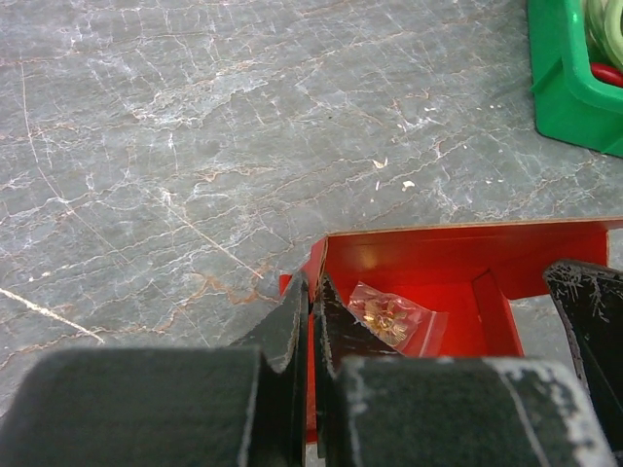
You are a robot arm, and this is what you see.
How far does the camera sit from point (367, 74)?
30.6 centimeters.
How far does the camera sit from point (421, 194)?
26.8 centimeters.
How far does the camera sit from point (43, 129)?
23.9 centimeters.
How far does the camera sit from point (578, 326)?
15.4 centimeters.
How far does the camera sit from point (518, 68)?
34.2 centimeters.
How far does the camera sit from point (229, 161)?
25.2 centimeters.
